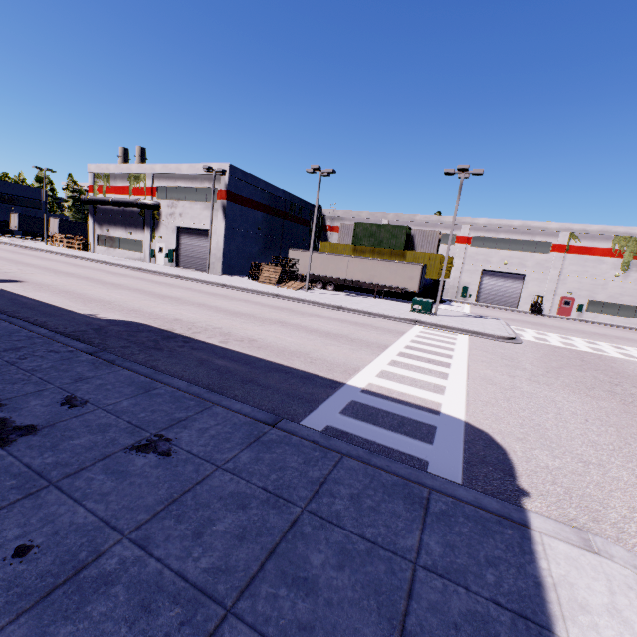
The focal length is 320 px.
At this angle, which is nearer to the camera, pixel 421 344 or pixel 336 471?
pixel 336 471

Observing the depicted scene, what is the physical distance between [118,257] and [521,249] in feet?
167

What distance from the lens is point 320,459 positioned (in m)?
4.57

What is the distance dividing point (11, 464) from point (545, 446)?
8.61 meters

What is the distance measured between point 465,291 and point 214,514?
45.7 meters

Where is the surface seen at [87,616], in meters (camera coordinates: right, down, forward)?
(-1.71, 2.20, 2.35)

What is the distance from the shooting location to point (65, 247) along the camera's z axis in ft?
141

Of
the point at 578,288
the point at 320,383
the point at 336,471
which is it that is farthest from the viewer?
the point at 578,288

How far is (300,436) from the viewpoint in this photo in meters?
5.05

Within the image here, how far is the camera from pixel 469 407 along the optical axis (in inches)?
308

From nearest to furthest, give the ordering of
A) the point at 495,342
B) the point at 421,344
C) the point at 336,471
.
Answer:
1. the point at 336,471
2. the point at 421,344
3. the point at 495,342

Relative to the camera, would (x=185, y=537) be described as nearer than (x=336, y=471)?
Yes

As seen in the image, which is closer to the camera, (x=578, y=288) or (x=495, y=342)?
(x=495, y=342)

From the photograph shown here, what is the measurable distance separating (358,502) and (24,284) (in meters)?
19.7

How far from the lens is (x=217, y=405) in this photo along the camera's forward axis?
5727 millimetres

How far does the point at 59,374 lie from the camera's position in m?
6.11

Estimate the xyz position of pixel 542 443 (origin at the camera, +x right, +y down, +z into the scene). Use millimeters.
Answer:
(4572, 2545, 6488)

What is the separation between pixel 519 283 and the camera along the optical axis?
41219 millimetres

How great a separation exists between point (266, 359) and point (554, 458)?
23.0ft

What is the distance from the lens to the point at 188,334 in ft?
35.6

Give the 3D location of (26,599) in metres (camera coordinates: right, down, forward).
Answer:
(-2.21, 2.12, 2.41)

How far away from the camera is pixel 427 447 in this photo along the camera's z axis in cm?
577

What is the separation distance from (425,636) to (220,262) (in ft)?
110
